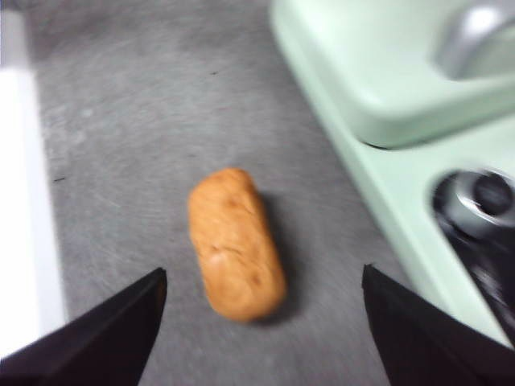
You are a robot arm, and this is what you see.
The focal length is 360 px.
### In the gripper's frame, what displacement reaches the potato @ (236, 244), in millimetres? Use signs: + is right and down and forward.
[-16, 31, 78]

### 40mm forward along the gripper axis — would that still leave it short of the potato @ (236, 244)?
Yep.

